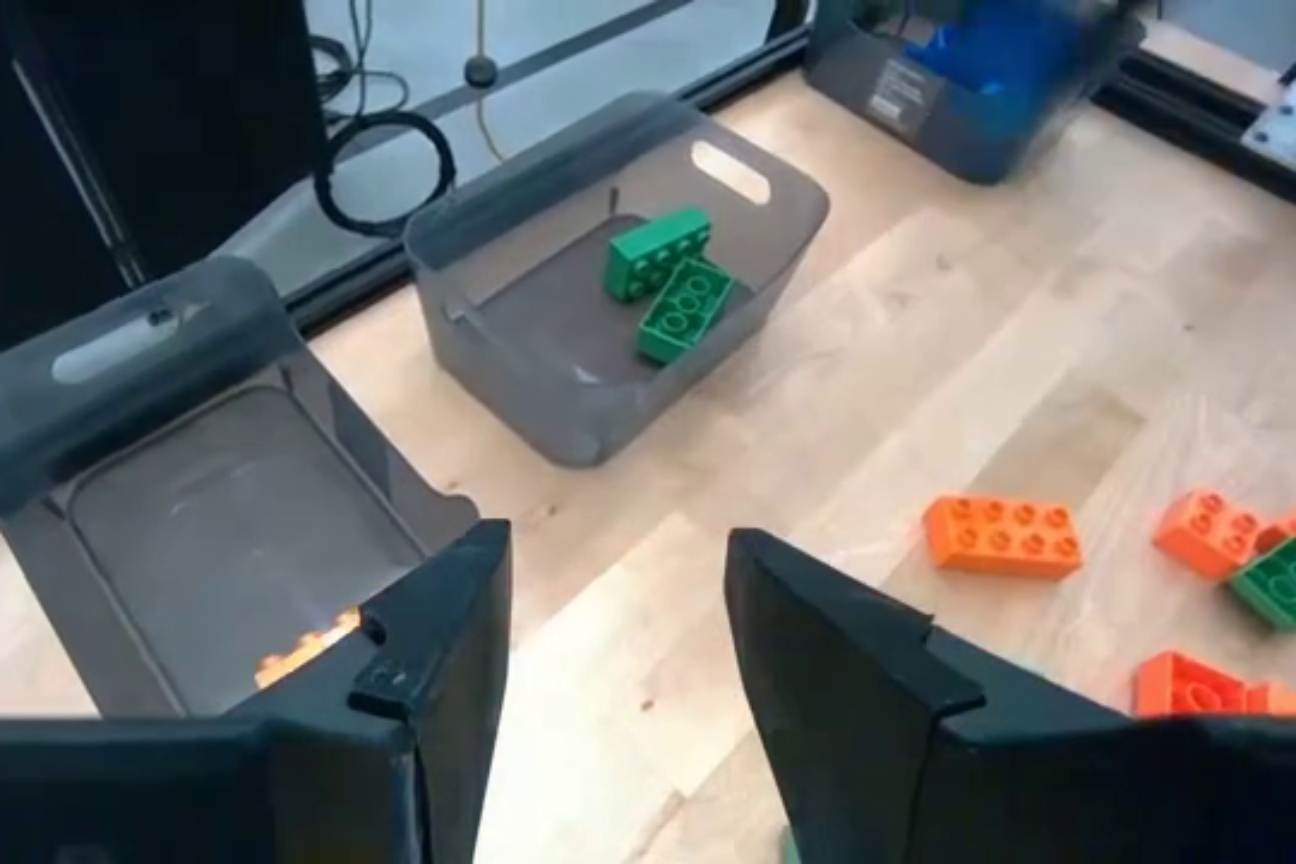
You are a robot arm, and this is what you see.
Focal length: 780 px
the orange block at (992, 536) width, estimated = 1.4 inches
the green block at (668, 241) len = 2.6 inches
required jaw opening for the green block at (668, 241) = 1.3 inches
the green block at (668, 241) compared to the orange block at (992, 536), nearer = the orange block
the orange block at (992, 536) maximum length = 2.7 inches
